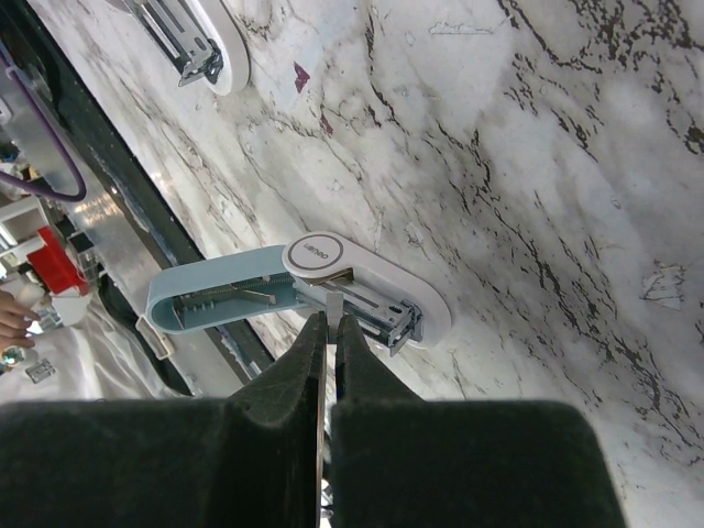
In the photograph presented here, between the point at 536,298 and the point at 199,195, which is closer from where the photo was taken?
the point at 536,298

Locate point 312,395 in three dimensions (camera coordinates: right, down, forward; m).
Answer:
(-0.008, 0.024, 0.082)

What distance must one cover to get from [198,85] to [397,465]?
198 mm

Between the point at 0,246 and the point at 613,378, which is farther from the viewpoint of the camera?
the point at 0,246

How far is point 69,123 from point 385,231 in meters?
0.37

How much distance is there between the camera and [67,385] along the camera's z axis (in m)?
0.98

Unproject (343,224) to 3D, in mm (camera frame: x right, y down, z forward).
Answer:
(-5, -16, 166)

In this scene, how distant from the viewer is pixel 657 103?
0.07m

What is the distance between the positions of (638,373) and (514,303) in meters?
0.04

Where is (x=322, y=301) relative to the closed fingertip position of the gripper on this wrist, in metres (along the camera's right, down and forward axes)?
(-0.007, -0.006, 0.016)

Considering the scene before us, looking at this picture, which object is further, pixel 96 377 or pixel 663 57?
pixel 96 377

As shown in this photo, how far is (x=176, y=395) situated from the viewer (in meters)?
1.03

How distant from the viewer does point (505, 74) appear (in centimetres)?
9.1

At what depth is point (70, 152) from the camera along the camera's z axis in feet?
1.50

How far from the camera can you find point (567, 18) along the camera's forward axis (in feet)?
0.26

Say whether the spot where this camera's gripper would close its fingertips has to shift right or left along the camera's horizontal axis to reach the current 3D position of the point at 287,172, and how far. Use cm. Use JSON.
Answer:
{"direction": "left", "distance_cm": 2.2}

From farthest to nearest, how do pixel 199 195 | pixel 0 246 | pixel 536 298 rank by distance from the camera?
pixel 0 246
pixel 199 195
pixel 536 298

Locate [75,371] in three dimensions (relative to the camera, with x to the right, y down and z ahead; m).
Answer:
(-0.657, 0.244, 1.000)

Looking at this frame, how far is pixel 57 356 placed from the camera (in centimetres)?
100.1

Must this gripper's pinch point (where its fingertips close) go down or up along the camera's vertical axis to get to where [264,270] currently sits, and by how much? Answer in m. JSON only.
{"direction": "up", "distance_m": 0.018}

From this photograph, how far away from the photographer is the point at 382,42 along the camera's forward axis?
0.358ft

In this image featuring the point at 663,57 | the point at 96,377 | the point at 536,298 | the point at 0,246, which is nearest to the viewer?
the point at 663,57

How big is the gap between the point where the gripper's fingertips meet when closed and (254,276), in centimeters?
3.8

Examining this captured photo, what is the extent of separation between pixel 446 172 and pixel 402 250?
0.125 ft

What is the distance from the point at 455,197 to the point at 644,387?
6.8 cm

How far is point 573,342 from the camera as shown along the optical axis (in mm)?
117

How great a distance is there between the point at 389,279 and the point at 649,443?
8.9 cm
